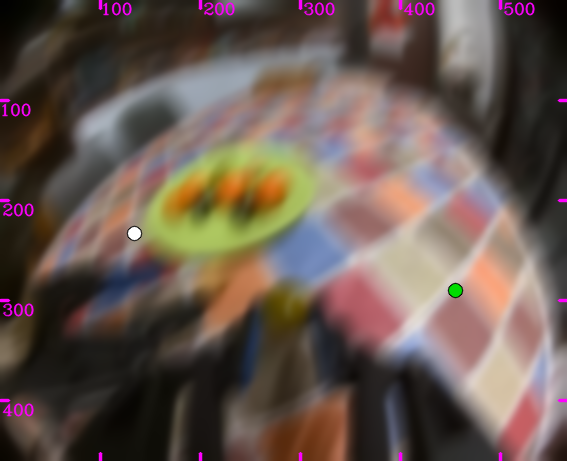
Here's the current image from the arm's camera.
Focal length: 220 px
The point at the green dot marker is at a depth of 155 millimeters.
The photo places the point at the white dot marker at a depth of 249 millimeters.
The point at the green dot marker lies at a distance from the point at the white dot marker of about 384 millimeters.
